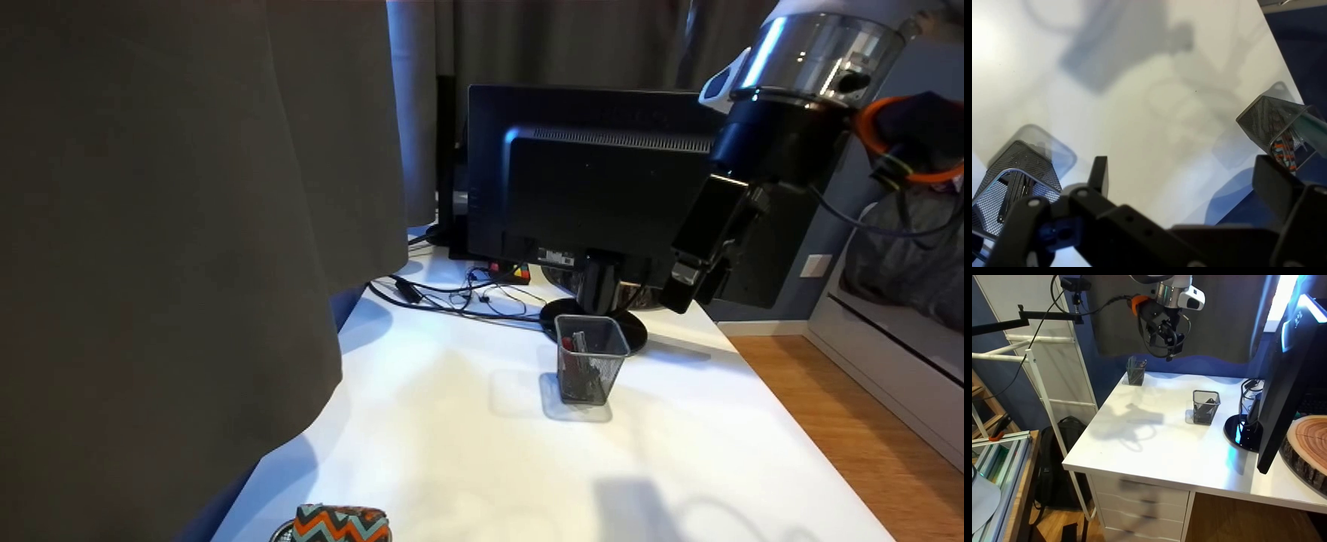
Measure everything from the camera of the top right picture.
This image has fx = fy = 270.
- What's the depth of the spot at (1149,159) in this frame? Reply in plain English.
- In camera coordinates, the spot at (1149,159) has a depth of 19.1in.
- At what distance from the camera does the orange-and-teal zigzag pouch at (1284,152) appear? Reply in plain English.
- The z-distance from the camera to the orange-and-teal zigzag pouch at (1284,152) is 17.1in.
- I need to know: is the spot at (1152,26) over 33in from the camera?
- nope
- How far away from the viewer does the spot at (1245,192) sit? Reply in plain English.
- The estimated depth of the spot at (1245,192) from the camera is 24.3in.
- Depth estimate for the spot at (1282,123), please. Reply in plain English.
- From the viewpoint of this photo, the spot at (1282,123) is 17.3in away.
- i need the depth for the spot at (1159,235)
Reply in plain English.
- Along the camera's viewing axis, the spot at (1159,235) is 3.3in out.
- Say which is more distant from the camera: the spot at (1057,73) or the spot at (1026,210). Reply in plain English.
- Of the spot at (1057,73) and the spot at (1026,210), the more distant from the viewpoint is the spot at (1057,73).
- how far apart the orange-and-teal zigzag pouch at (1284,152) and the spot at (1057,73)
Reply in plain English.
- Taking depth into account, the orange-and-teal zigzag pouch at (1284,152) and the spot at (1057,73) are 14.1in apart.
